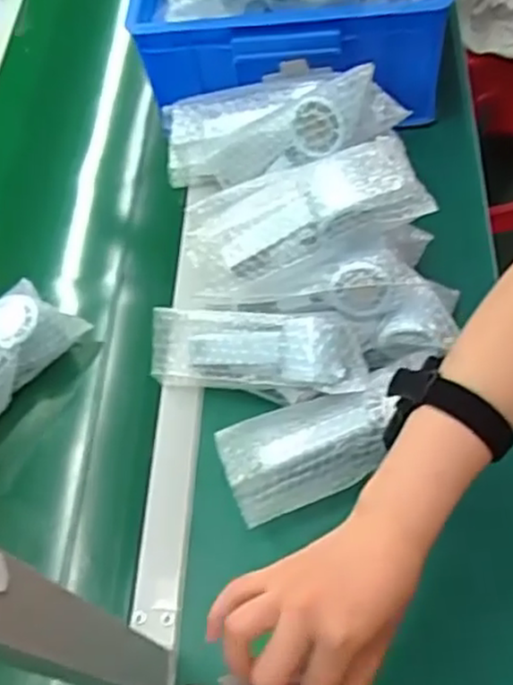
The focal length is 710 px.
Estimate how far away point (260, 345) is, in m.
0.651
